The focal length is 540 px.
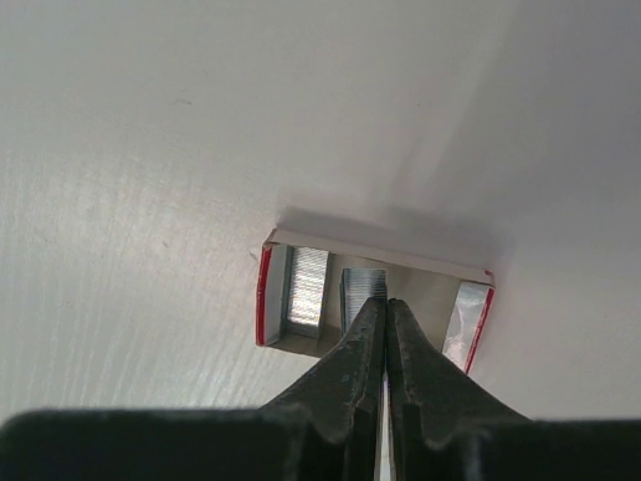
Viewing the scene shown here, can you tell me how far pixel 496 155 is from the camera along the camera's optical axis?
0.14 m

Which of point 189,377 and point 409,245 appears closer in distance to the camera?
point 409,245

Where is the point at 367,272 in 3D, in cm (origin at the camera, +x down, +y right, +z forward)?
(1.0, 1.5, 16.2)

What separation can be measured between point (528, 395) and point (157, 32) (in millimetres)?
157

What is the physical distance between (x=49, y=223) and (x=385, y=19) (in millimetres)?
124

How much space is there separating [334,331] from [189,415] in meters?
0.14

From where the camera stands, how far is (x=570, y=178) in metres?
0.14

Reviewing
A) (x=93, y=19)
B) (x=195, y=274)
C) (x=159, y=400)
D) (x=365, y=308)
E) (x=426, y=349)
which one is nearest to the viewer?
(x=426, y=349)

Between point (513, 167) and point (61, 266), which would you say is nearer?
point (513, 167)

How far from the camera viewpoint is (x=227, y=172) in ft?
0.53

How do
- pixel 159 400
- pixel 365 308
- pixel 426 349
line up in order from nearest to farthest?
pixel 426 349 → pixel 365 308 → pixel 159 400

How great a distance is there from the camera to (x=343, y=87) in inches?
5.65

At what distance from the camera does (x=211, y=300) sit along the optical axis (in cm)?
18.2

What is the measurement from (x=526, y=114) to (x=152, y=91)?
0.10m

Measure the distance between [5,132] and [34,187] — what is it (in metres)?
0.02

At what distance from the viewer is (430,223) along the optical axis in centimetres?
15.4

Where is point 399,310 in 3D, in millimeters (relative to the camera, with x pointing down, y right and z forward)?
(17, 19, 127)

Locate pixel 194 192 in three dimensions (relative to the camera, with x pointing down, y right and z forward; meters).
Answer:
(-0.014, -0.037, 0.167)

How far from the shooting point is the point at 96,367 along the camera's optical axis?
206 mm

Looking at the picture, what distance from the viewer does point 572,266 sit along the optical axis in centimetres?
14.9

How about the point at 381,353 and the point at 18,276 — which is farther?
the point at 18,276

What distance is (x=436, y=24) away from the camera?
0.13 metres

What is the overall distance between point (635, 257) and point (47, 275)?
0.19 metres
